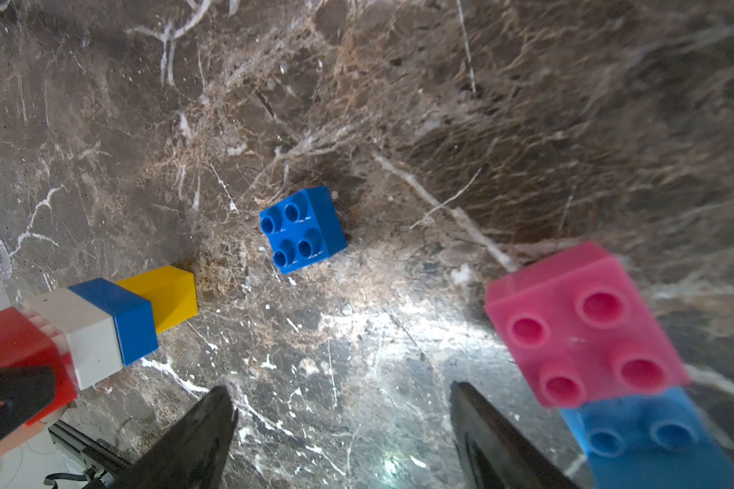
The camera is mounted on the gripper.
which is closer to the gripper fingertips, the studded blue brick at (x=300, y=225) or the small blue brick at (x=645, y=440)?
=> studded blue brick
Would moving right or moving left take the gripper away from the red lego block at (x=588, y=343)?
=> left
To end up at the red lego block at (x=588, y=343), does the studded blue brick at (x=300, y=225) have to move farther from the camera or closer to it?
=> closer
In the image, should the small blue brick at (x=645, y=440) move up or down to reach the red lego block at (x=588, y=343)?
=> up
